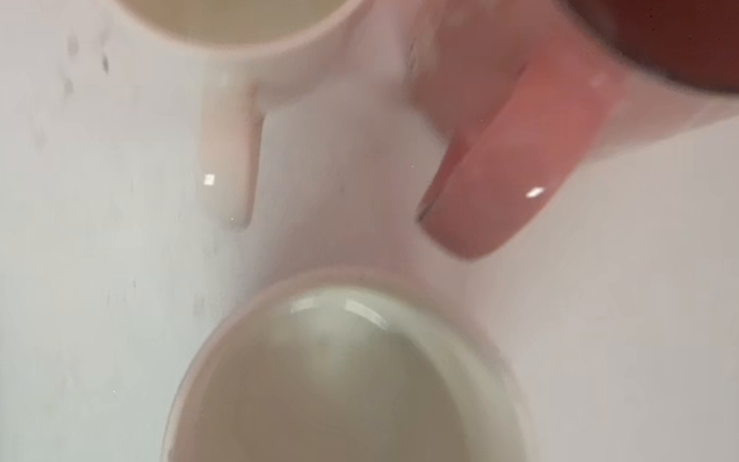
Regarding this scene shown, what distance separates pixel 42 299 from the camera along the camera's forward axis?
0.214 meters

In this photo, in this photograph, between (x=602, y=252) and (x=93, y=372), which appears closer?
(x=93, y=372)

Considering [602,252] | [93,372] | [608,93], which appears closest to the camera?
[608,93]

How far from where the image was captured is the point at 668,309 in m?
0.249

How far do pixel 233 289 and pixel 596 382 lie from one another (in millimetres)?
137

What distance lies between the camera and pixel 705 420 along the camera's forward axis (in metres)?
0.249

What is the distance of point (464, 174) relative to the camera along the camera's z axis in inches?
5.36

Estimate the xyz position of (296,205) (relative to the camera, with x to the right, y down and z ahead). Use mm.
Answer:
(-30, -9, 230)

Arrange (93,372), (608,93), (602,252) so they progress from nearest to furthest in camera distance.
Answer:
1. (608,93)
2. (93,372)
3. (602,252)

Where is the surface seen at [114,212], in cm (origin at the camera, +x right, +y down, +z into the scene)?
(-9.7, -0.6, 21.9)

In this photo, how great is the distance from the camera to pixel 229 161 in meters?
0.141

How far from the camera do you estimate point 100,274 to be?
0.217m

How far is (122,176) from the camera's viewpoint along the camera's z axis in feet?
0.723

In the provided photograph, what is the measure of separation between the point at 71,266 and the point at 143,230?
0.096ft

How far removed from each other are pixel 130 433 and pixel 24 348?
0.049m

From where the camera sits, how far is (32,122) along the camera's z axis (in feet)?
0.708

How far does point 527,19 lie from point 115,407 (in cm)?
18.2

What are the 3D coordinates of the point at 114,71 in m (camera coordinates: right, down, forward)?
(-0.100, -0.058, 0.222)

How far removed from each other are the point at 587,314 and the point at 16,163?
0.222 m

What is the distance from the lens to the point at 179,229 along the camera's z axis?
0.223m

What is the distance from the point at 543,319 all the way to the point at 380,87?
0.333ft

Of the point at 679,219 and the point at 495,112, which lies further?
the point at 679,219
